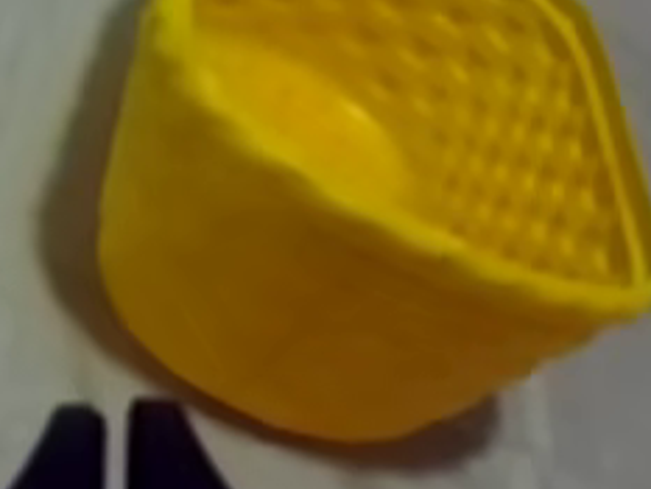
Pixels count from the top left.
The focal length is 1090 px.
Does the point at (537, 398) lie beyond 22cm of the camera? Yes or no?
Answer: yes
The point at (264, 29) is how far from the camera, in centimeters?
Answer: Close to 46.7cm.
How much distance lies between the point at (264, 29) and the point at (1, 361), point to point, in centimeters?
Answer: The distance is about 21.6cm.
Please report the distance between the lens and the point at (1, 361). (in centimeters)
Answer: The camera is 30.6cm from the point at (1, 361).
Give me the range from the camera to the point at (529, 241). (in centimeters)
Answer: Its depth is about 40.4cm.
